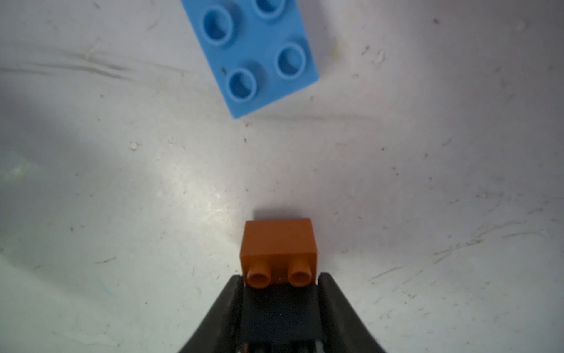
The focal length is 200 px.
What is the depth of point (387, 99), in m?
0.084
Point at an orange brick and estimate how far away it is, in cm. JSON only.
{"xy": [279, 241], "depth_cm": 8.4}
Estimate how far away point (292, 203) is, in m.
0.099
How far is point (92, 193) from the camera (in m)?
0.097
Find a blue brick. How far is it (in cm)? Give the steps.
Location: (259, 54)
Edges: (207, 60), (301, 18)
Span in the image = √((301 − 207)² + (60 − 18)²) = 103 px
Actual span ≈ 3.1 cm
Depth = focal length × actual span ÷ span in the image = 200 × 3.1 ÷ 103 = 6.0 cm
